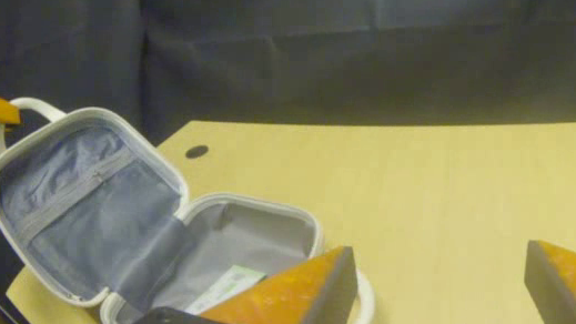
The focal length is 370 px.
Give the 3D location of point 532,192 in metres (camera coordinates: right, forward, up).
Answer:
(0.338, 0.433, -0.058)

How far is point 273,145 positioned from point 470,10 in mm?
504

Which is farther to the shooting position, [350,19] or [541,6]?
[350,19]

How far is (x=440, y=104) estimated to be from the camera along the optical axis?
0.734m

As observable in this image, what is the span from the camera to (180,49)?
0.976 m

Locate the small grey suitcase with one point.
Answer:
(77, 204)

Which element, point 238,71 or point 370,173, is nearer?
point 370,173

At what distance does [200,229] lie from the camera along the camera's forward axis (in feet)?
1.626

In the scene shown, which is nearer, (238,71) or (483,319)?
(483,319)

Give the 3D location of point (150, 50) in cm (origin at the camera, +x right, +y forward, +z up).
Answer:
(-45.7, 104.1, 35.8)

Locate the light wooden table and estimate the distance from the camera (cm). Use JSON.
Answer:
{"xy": [443, 188], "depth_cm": 50.5}

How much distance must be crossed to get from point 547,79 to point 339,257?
2.349 feet

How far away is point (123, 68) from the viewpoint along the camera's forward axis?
42.27 inches

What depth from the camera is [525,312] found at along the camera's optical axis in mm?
287

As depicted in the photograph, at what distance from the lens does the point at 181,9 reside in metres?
0.908

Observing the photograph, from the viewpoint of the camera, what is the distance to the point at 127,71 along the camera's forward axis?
1.086 meters

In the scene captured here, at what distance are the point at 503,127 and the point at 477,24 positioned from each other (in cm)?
24.4

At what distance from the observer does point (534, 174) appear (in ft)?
1.520

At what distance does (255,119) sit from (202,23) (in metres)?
0.322
